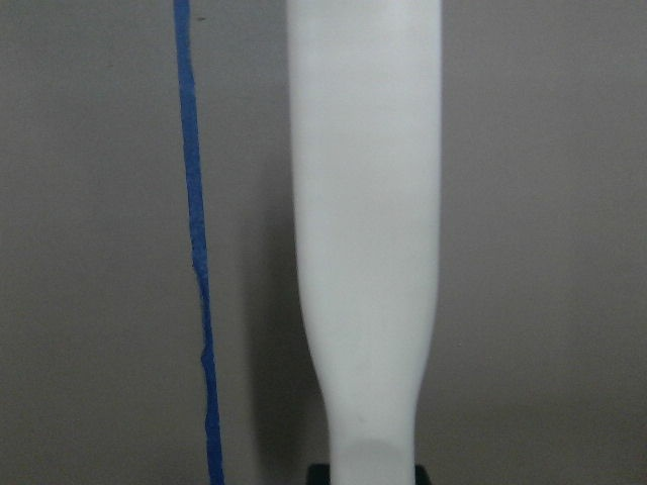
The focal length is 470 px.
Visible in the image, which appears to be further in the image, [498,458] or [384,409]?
[498,458]

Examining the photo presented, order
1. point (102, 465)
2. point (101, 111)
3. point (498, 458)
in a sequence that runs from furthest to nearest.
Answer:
point (498, 458) → point (102, 465) → point (101, 111)

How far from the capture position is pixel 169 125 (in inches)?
11.84

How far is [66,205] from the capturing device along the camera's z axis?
0.30m

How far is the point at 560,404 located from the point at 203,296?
279mm

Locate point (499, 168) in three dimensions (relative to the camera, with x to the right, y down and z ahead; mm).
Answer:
(124, -52, 331)

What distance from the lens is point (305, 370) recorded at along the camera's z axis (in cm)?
32.9

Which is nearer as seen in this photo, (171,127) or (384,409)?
(384,409)

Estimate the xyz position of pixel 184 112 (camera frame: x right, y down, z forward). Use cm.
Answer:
(-9.0, -8.3, 30.1)

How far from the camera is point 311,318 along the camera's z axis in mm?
125

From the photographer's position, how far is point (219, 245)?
31.3 centimetres

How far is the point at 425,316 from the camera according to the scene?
0.406 feet

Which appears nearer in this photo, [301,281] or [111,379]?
[301,281]

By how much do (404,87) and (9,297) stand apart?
299 mm

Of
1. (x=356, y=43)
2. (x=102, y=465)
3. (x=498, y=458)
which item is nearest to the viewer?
(x=356, y=43)

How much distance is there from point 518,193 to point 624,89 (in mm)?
109

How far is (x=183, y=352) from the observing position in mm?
317

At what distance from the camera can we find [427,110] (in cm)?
11.9

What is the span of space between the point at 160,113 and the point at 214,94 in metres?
0.04

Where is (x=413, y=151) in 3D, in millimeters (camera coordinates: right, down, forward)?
(22, -23, 117)

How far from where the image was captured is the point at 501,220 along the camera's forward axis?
1.102ft

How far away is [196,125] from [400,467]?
0.25 metres

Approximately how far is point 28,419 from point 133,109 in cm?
21.7
